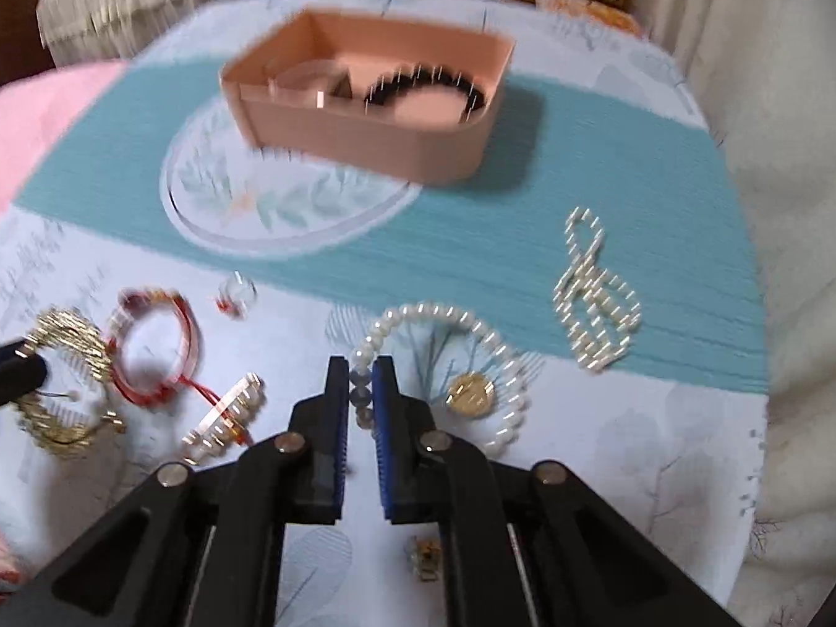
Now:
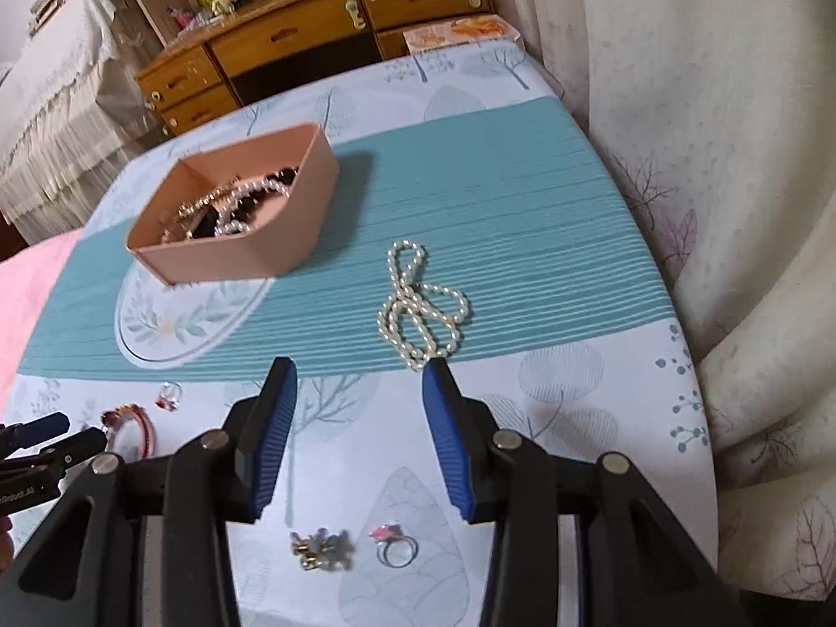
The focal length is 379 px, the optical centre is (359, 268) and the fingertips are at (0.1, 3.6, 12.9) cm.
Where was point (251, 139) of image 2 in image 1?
[403, 23]
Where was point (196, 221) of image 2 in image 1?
[326, 85]
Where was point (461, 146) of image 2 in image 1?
[634, 137]
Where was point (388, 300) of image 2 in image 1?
[565, 274]
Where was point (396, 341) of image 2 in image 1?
[568, 325]
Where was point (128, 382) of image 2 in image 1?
[170, 258]
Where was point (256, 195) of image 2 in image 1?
[400, 84]
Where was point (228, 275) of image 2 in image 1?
[354, 162]
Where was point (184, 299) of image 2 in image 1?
[278, 172]
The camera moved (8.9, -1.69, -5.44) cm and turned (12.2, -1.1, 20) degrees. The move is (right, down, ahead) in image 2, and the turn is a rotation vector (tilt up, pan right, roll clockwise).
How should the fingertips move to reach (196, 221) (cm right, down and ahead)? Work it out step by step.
Same point in image 1: (326, 85)
Lens distortion: small
Corrected for the turn = (326, 85) rotated by (-12.2, 1.1, -20) degrees = (292, 194)
Shift in x = 292 − 196 = 96 px
Pixels from centre = 292 − 359 = -67 px
Depth = (focal length × move right − pixels from centre × move ahead) / shift = (379 × 8.9 − (-67) × (-5.44)) / 96 = (3373.1 − 364.48) / 96 = 3008.62 / 96 = 31.3 cm
Right of the camera ≈ -14.5 cm
Down from the camera ≈ -4.2 cm
Offset = (right, down, depth) − fingertips = (-14.5, -4.2, 31.3) − (0.1, 3.6, 12.9) = (-14.6, -7.8, 18.4) cm
Would closing now pinch that exact spot? no
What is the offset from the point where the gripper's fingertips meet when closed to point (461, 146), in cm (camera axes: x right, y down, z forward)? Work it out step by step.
Same point in image 1: (634, 137)
Lens distortion: too large to triangulate
Depth ≈ 28.9 cm
Right of the camera ≈ 8.3 cm
Down from the camera ≈ -9.9 cm
Offset = (right, down, depth) − fingertips = (8.3, -9.9, 28.9) − (0.1, 3.6, 12.9) = (8.2, -13.5, 16.0) cm
Would closing now pinch that exact spot? no
